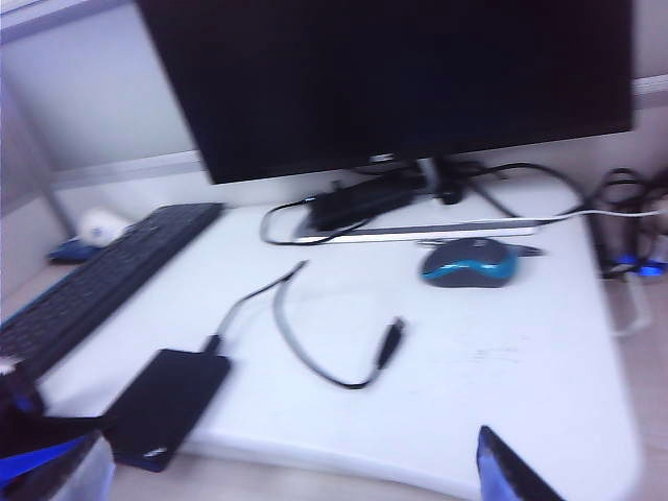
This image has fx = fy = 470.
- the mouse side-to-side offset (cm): right: 12.3
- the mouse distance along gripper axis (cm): 32.6
